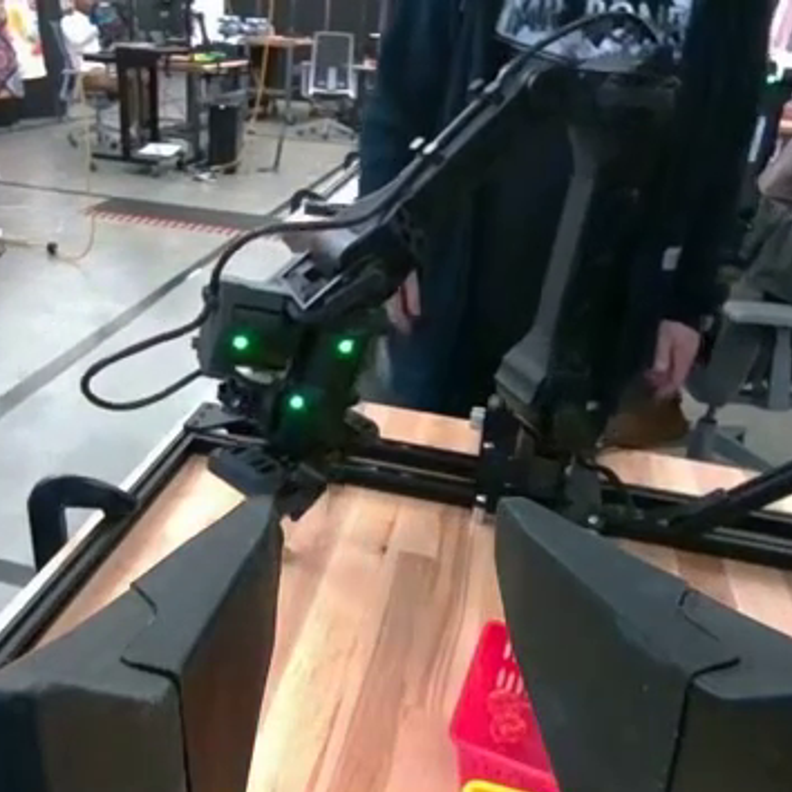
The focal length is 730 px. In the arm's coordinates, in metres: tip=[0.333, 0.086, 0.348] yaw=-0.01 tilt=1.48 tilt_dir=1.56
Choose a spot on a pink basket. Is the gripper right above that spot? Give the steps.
Pink basket: at (484, 705)
Where the gripper would land: below the image
Gap right in the image: about 0.109 m
Gap up in the image: about 0.275 m
Image right, in the arm's axes = (cos(yaw), sin(yaw)) = (cos(-0.01), sin(-0.01)) = (1.000, -0.010)
Image up, in the arm's axes = (-sin(yaw), cos(yaw)) = (0.010, 1.000)
Move = gap right * image right + gap up * image up = 0.109 * (1.000, -0.010) + 0.275 * (0.010, 1.000) = (0.112, 0.274) m
Target = tip + move = (0.333, 0.086) + (0.112, 0.274) = (0.445, 0.360) m
Length of the move = sqrt(0.112^2 + 0.274^2) = 0.296 m
Lined up (within 0.02 m)? 0.296 >= 0.02, so no
